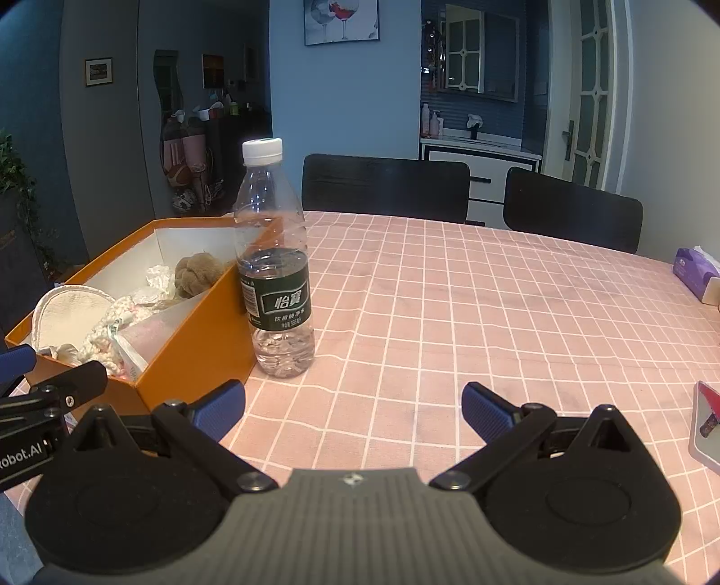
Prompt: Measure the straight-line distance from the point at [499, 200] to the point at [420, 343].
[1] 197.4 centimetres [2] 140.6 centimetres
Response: [1]

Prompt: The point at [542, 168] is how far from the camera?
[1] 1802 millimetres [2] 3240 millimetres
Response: [1]

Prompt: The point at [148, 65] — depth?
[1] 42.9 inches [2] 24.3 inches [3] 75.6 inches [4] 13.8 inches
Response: [3]

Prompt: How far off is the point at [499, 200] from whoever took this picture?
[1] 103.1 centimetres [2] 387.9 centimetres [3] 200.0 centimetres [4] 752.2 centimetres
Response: [3]

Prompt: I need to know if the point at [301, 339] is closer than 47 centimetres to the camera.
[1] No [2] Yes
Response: [2]

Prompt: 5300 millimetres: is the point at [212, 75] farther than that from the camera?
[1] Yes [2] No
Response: [2]

